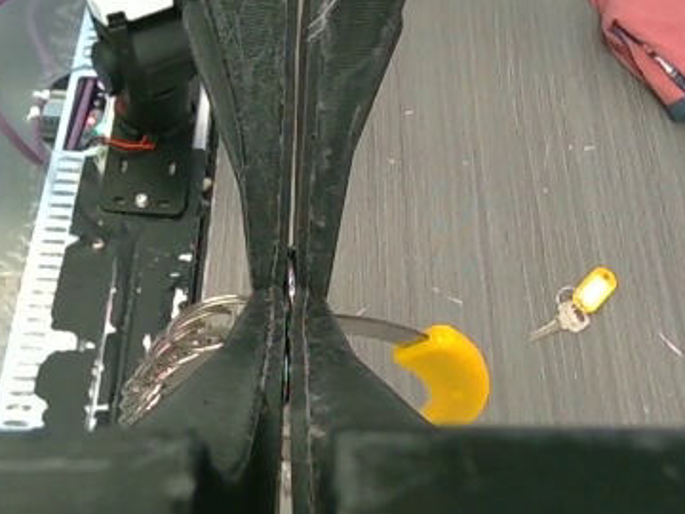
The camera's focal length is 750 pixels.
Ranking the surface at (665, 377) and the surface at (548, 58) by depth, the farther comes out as the surface at (548, 58).
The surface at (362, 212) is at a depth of 24.6 in.
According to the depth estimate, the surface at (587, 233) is 25.3 in from the camera.
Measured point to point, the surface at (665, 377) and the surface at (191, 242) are 15.1 in apart.
